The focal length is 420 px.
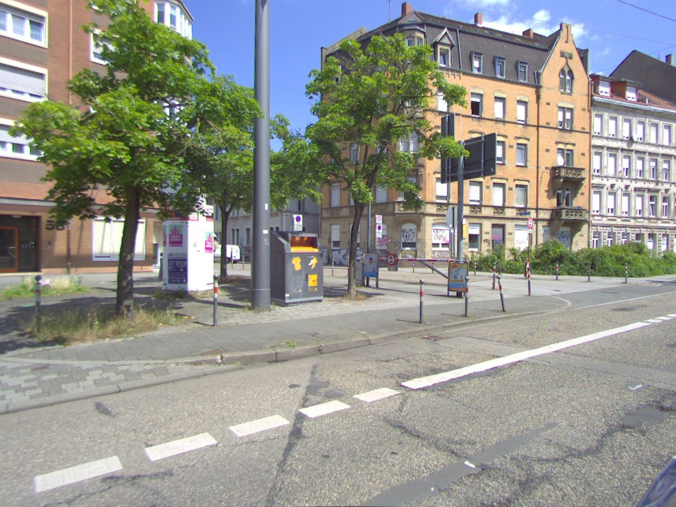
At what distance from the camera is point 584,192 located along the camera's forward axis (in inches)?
1440

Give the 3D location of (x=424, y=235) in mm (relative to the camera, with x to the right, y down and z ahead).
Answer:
(6629, -1310, 31735)

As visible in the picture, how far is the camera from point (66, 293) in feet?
42.0

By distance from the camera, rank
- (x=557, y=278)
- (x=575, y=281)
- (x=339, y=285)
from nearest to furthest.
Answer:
1. (x=339, y=285)
2. (x=575, y=281)
3. (x=557, y=278)

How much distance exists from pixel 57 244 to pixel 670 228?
50306mm

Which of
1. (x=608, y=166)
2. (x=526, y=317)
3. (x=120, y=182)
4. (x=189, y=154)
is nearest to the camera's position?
(x=120, y=182)

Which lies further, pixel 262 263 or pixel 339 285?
pixel 339 285

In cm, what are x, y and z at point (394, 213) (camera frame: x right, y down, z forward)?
(435, -300, 3216)

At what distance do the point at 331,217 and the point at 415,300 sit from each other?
25.9 metres

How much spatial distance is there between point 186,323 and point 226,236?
9.28 m

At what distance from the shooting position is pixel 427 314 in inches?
376

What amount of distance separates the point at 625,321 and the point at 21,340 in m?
11.6

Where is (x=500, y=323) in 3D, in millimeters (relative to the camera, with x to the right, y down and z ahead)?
(3539, 1472, 9080)

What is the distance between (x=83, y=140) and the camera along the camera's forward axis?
6.23 m

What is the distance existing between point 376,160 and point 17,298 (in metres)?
10.4

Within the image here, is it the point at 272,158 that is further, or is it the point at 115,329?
the point at 272,158

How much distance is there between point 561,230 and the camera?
36170 mm

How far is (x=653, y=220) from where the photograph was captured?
3944 cm

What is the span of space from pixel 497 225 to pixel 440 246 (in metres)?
5.61

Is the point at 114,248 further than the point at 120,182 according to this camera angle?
Yes

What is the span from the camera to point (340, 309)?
1001 cm

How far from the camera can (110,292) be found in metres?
13.0

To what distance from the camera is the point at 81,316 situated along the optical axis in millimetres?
7516
